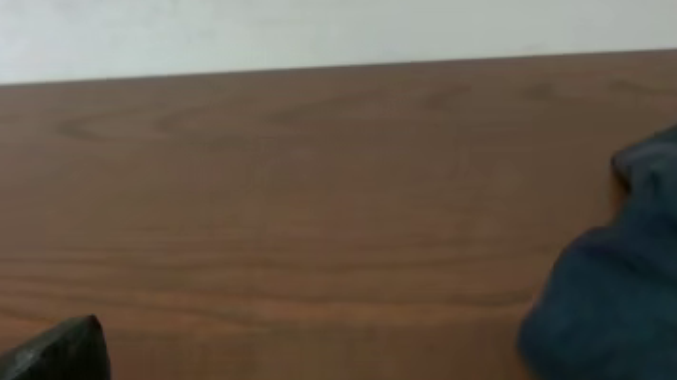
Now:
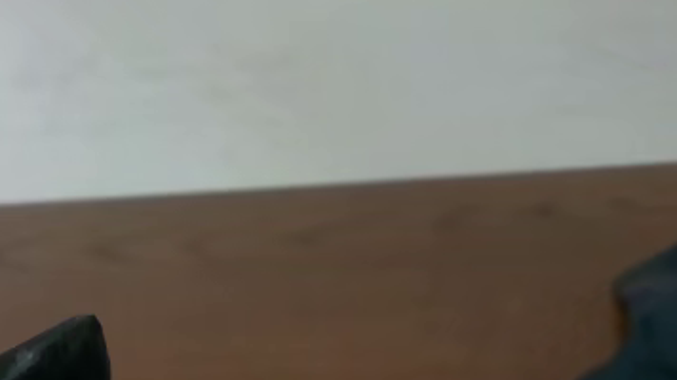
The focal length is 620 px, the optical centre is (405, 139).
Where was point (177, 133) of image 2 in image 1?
[149, 12]
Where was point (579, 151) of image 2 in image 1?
[578, 33]
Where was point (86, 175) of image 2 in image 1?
[54, 58]
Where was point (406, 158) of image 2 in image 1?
[394, 40]
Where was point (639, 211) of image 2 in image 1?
[641, 93]
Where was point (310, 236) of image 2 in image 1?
[292, 117]
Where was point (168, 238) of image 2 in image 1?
[141, 120]
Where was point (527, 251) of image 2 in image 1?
[522, 130]
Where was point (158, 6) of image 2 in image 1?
out of view
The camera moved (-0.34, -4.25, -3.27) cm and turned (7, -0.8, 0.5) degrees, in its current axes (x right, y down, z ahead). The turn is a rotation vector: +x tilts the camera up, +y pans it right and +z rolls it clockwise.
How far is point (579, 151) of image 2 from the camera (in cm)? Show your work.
Match in image 1: (578, 33)
Lens distortion: small
Without the rotation = (578, 33) rotated by (-7, 0.8, -0.5) degrees = (584, 108)
Shift in y = 108 - 151 = -43 px
Pixels from centre = 108 - 139 = -31 px
Depth = (focal length * move down - pixels from centre * move ahead) / shift = (620 * (-4.25) - (-31) * (-3.27)) / (-43) = (-2635 - 101.37) / (-43) = -2736.37 / (-43) = 63.6 cm
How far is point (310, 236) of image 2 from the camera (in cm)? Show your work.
Match in image 1: (292, 117)
Lens distortion: small
Without the rotation = (292, 117) rotated by (-7, 0.8, -0.5) degrees = (301, 194)
Shift in y = 194 - 236 = -42 px
Pixels from centre = 194 - 139 = 55 px
Depth = (focal length * move down - pixels from centre * move ahead) / shift = (620 * (-4.25) - 55 * (-3.27)) / (-42) = (-2635 - (-179.85)) / (-42) = -2455.15 / (-42) = 58.5 cm
